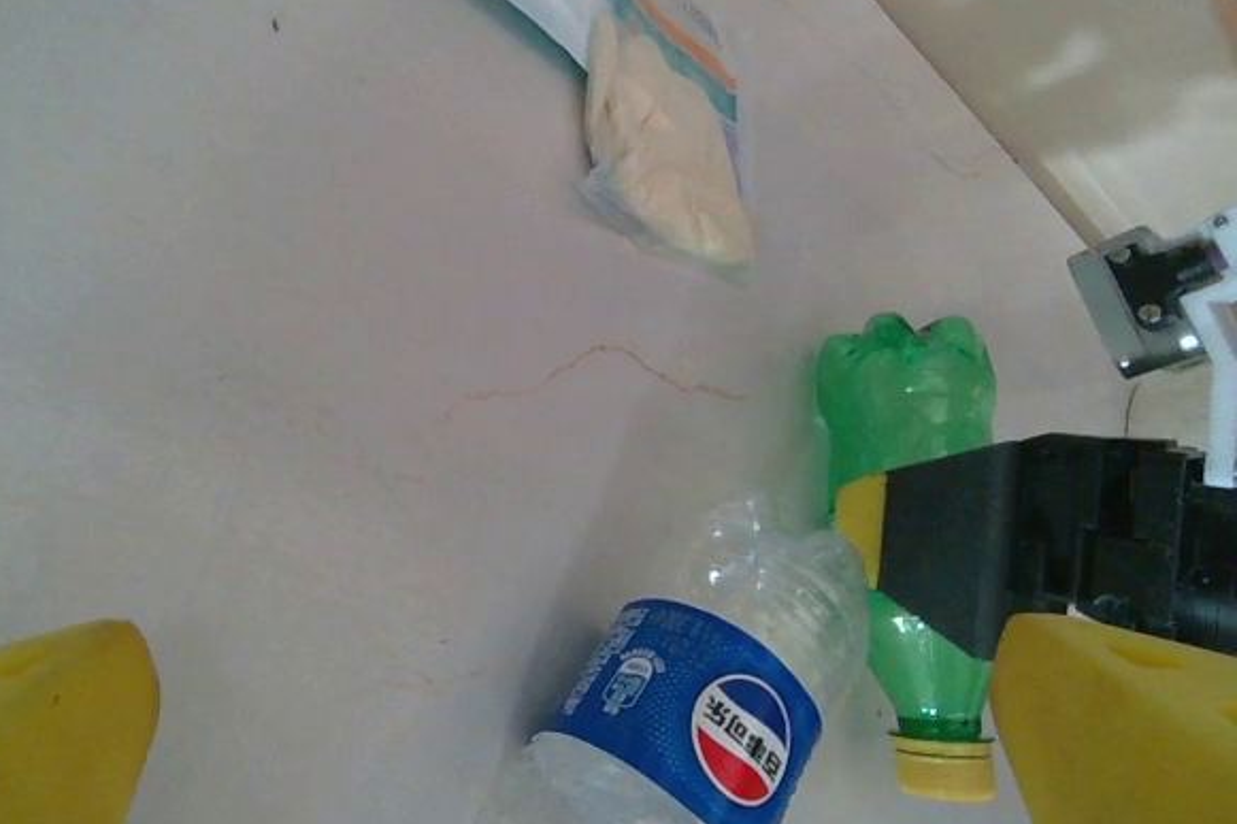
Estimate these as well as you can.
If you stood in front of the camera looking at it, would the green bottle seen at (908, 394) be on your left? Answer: yes
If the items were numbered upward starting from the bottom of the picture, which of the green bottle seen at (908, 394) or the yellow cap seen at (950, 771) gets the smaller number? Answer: the yellow cap
